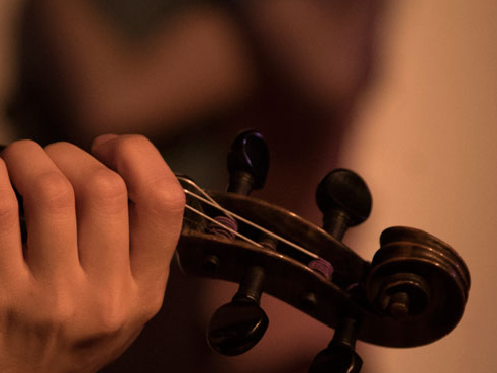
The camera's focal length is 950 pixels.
**Question:** From the camera, how far is the violin pegbox (inches)? Digits only.
**Answer:** 13.4

